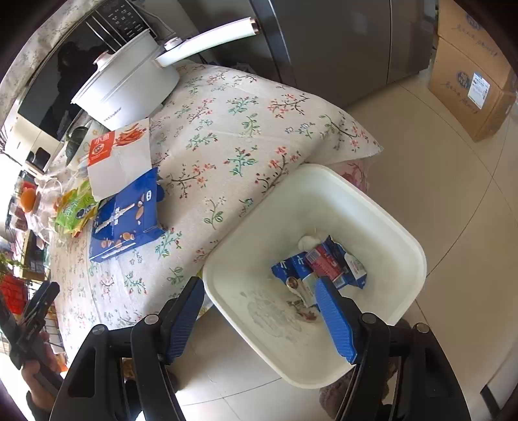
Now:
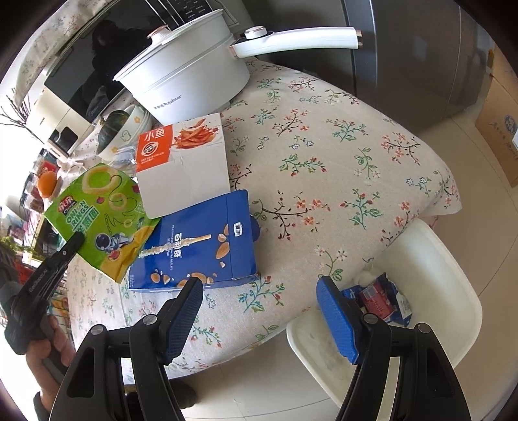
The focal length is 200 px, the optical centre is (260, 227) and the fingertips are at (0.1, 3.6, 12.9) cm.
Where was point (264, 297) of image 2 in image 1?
[169, 244]
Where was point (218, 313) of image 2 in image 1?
[143, 266]
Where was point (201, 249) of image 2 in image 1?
[128, 215]
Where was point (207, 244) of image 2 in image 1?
[131, 211]
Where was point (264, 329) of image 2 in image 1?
[171, 271]
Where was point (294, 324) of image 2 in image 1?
[209, 276]
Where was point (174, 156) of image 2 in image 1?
[114, 152]
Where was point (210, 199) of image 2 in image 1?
[136, 179]
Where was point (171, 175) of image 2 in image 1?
[112, 166]
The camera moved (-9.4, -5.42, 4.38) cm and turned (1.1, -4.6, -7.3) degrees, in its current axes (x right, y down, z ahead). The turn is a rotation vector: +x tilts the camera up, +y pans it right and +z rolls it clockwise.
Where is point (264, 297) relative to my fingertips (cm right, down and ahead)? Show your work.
Same point in image 1: (169, 244)
Lens distortion: too large to triangulate
Estimated depth: about 18.0 cm
Right of the camera: about 0.4 cm
Down from the camera: about 6.6 cm
Offset = (right, down, depth) - fingertips = (0.4, 6.6, 18.0) - (0.1, 3.6, 12.9) = (0.3, 3.0, 5.1) cm
Would closing now pinch that exact spot? no
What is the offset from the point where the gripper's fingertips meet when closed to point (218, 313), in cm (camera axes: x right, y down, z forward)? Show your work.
Same point in image 1: (143, 266)
Lens distortion: too large to triangulate
Estimated depth: about 19.0 cm
Right of the camera: about -4.4 cm
Down from the camera: about 8.9 cm
Offset = (right, down, depth) - fingertips = (-4.4, 8.9, 19.0) - (0.1, 3.6, 12.9) = (-4.5, 5.3, 6.1) cm
Would closing now pinch that exact spot? no
